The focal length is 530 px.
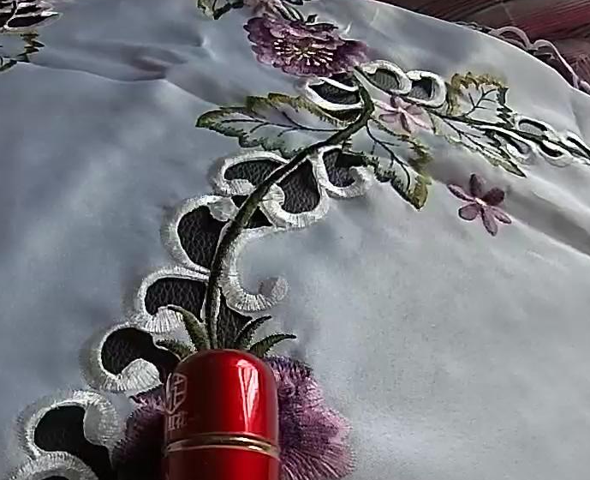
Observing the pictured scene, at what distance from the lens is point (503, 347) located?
164 millimetres

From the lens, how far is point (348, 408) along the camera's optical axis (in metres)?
0.135

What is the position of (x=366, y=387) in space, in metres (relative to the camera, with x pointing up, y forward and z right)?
(-0.040, 0.141, 0.020)

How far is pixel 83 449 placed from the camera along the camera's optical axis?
110 mm

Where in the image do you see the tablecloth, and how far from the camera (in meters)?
(485, 359), 0.159 meters

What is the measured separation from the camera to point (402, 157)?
0.214 m

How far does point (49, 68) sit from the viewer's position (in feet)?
0.690

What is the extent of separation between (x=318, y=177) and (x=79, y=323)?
0.333 feet

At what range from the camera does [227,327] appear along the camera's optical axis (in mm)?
144

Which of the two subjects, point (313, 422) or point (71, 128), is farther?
point (71, 128)

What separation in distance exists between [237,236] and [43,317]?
65mm

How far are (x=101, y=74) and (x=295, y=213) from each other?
0.110 m

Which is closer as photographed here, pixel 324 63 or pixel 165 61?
pixel 165 61

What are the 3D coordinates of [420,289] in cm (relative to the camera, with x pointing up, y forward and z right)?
(-1.5, 17.1, 4.2)

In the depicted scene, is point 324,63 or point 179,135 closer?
point 179,135

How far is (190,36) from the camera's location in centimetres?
24.7

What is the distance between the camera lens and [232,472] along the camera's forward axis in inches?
3.70

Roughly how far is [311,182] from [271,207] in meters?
0.022
